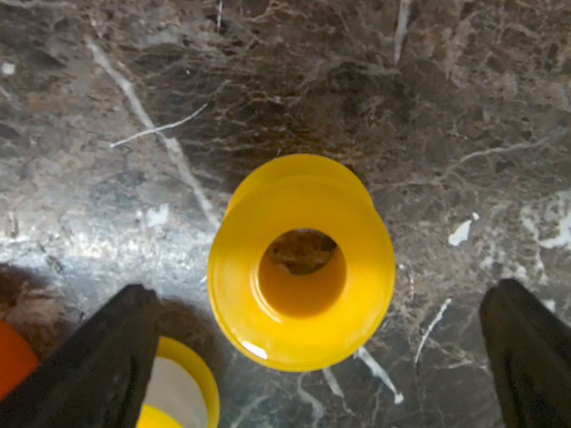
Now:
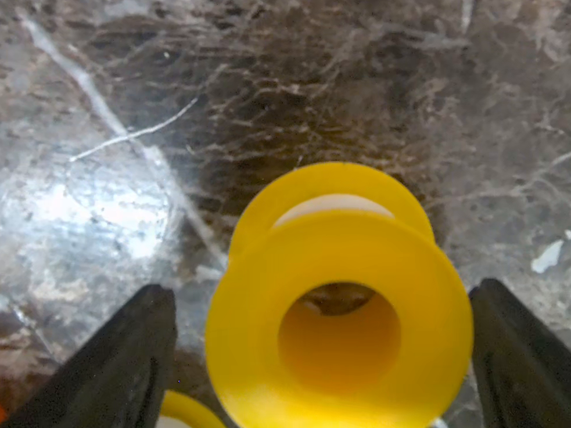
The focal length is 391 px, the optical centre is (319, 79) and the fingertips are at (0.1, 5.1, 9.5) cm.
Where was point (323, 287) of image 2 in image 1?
[292, 244]
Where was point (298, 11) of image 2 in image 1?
[281, 45]
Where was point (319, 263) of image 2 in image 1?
[288, 216]
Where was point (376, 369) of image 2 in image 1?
[328, 300]
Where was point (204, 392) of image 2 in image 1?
[195, 339]
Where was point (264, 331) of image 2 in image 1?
[249, 264]
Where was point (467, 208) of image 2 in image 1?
[400, 193]
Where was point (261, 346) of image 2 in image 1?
[246, 276]
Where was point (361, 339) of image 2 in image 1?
[317, 282]
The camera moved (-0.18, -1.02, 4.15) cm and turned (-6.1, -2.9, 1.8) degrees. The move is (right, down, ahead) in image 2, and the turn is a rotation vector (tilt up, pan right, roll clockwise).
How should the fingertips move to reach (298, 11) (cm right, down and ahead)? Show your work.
Match in image 1: (281, 45)
Lens distortion: small
Without the rotation = (281, 45) rotated by (6.1, 2.9, -1.8) degrees = (299, 4)
Disparity in y = 4 - 11 = -7 px, too small to triangulate
Estimated depth ≈ 9.6 cm
Right of the camera ≈ -0.5 cm
Down from the camera ≈ -1.5 cm
From the fingertips = (right, down, depth) - fingertips = (-0.5, -1.5, 9.6) - (0.1, 5.1, 9.5) = (-0.6, -6.6, 0.1) cm
Would the fingertips close on that exact spot? no
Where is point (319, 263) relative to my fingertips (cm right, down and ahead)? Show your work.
Match in image 1: (288, 216)
Lens distortion: small
Without the rotation = (288, 216) rotated by (6.1, 2.9, -1.8) degrees = (312, 171)
Disparity in y = 171 - 263 = -92 px
Pixels from centre = 171 - 79 = 92 px
Depth = (focal length * move down - pixels from centre * move ahead) / disparity = (391 * (-1.02) - 92 * 4.15) / (-92) = (-398.82 - 381.8) / (-92) = -780.62 / (-92) = 8.5 cm
Right of the camera ≈ 0.0 cm
Down from the camera ≈ 3.7 cm
From the fingertips = (right, down, depth) - fingertips = (0.0, 3.7, 8.5) - (0.1, 5.1, 9.5) = (-0.1, -1.4, -1.0) cm
Would the fingertips close on that exact spot? maybe
